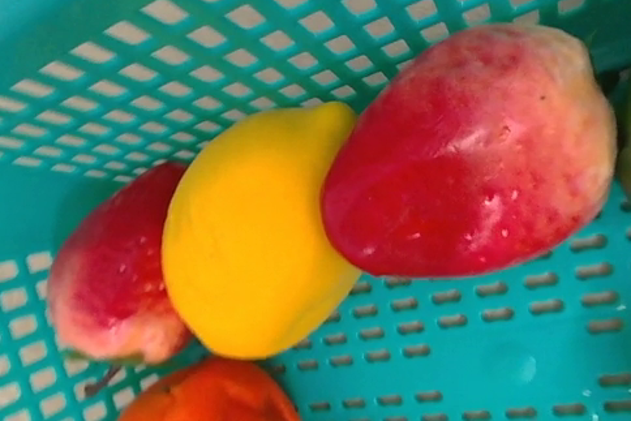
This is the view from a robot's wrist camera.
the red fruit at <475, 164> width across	67 mm.
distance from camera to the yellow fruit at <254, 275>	139 mm.
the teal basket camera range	124 mm.
